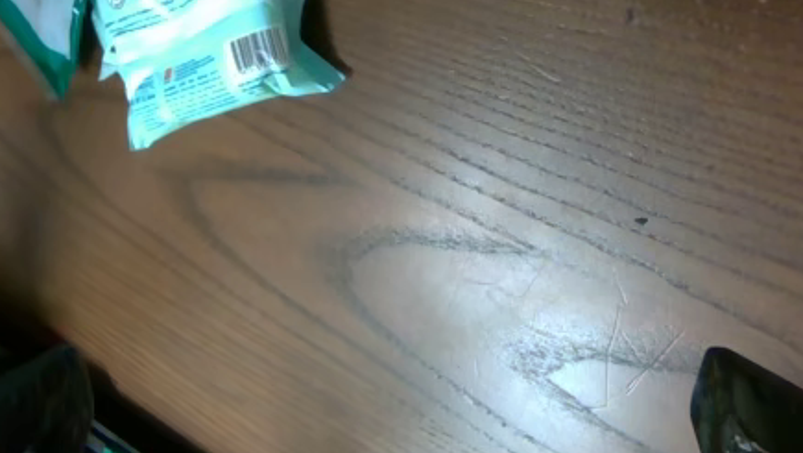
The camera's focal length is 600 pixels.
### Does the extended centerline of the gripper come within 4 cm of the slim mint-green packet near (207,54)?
no

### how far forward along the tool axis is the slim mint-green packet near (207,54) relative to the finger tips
roughly 16.9 cm

